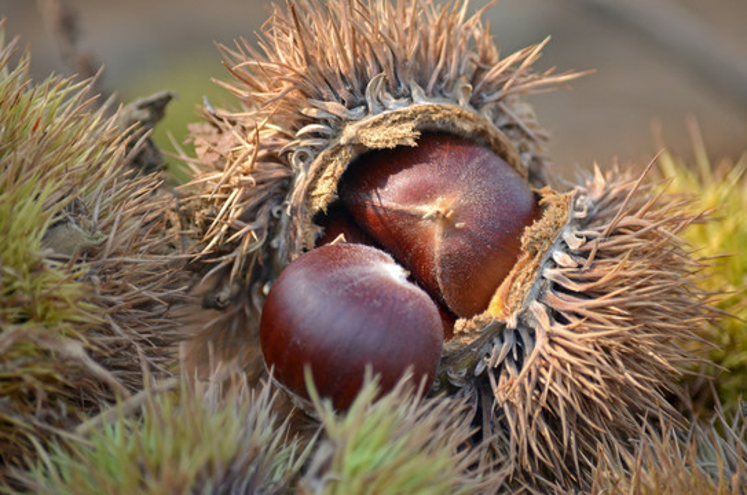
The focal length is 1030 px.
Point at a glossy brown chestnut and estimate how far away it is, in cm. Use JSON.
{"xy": [443, 215], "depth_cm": 15.3}
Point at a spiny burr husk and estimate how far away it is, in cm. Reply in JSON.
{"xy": [583, 327], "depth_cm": 14.8}
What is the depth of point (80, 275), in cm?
13.1
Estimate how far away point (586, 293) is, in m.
0.15
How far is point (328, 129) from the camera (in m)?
0.16
